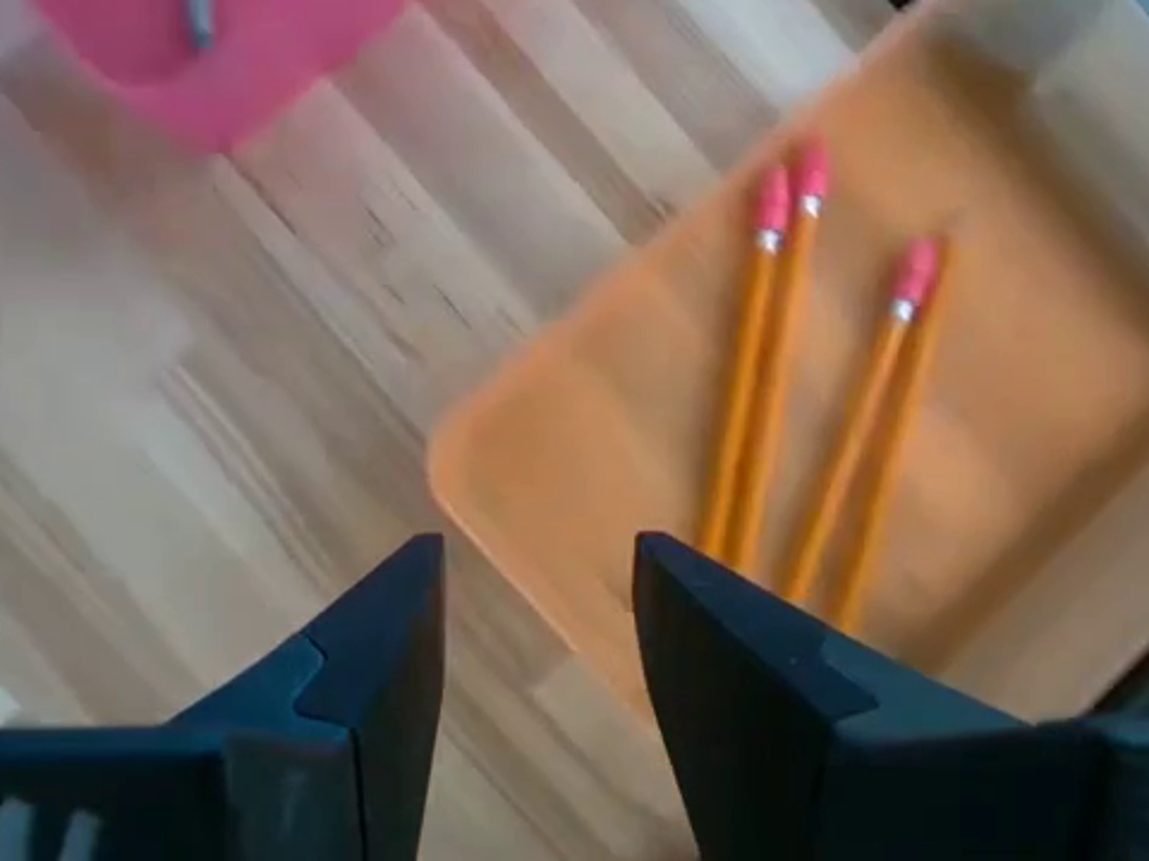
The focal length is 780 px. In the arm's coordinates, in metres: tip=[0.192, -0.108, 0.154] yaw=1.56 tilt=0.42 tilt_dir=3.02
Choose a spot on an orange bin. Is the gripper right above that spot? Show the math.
Orange bin: pixel (944, 458)
Where the gripper would land: (483, 515)
Error right in the image ~ 0.176 m
Error up in the image ~ 0.021 m
Image right, in the arm's axes = (cos(yaw), sin(yaw)) = (cos(1.56), sin(1.56)) = (0.011, 1.000)
Image up, in the arm's axes = (-sin(yaw), cos(yaw)) = (-1.000, 0.011)
Move = error right * image right + error up * image up = 0.176 * (0.011, 1.000) + 0.021 * (-1.000, 0.011) = (-0.019, 0.176) m
Target = tip + move = (0.192, -0.108) + (-0.019, 0.176) = (0.173, 0.068) m
Distance to move = sqrt((-0.019)**2 + 0.176**2) = 0.177 m
Lined up (within 0.02 m)? 0.177 >= 0.02, so no
